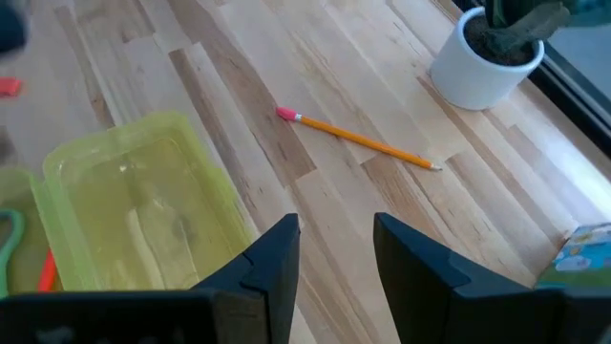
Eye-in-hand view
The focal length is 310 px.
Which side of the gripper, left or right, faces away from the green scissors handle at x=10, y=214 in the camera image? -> right
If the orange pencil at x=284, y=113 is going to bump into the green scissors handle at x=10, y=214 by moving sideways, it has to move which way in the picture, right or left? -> left
